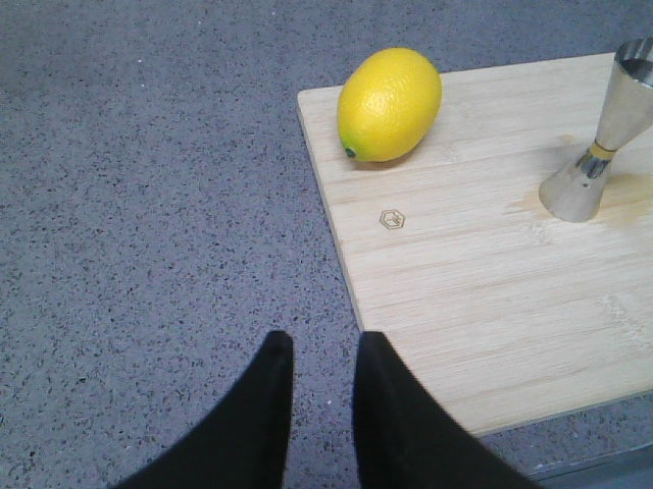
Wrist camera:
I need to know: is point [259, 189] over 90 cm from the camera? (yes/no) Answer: No.
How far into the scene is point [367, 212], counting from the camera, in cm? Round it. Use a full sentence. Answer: The camera sees point [367, 212] at a depth of 35 cm.
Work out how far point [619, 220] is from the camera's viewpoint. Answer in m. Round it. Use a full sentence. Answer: Point [619, 220] has a depth from the camera of 0.35 m.
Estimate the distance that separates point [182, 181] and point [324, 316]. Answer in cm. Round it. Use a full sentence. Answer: The real-world distance between point [182, 181] and point [324, 316] is approximately 15 cm.
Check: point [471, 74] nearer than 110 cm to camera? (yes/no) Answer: Yes.
